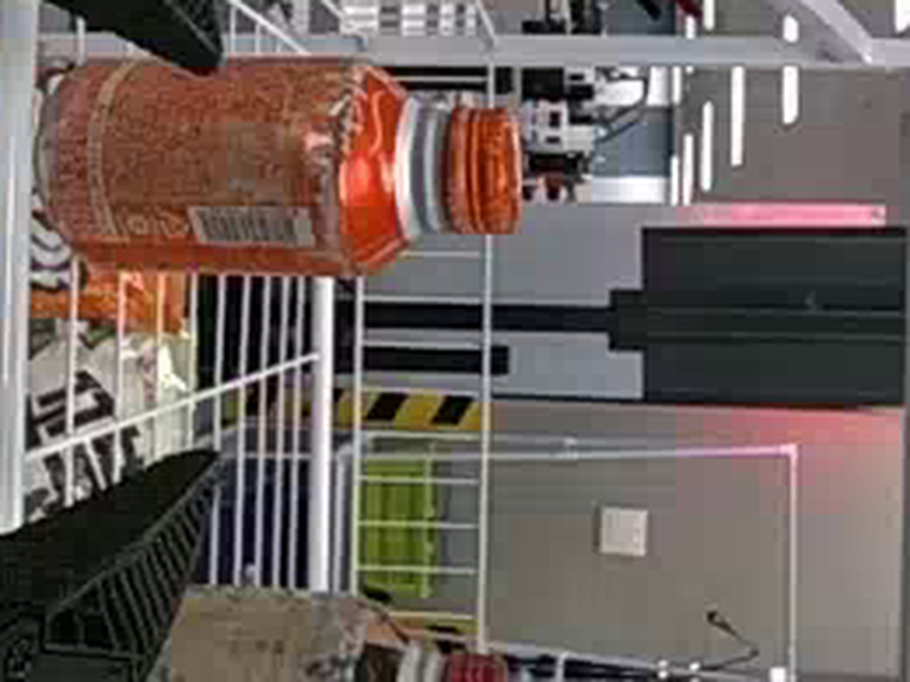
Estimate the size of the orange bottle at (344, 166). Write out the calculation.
Physical size ≈ 13.3 cm
Edge pixels: (36, 166), (519, 166)
Apparent size = 519 − 36 = 483 px
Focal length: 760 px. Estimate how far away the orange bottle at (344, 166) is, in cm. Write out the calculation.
Depth = focal length × physical size / apparent size = 760 × 13.3 / 483 = 20.9 cm
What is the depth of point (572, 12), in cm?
914.5
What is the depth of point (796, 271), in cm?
138.4
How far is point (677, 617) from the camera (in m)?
2.037
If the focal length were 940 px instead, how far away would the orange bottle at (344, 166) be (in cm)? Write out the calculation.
Depth = focal length × physical size / apparent size = 940 × 13.3 / 483 = 25.9 cm
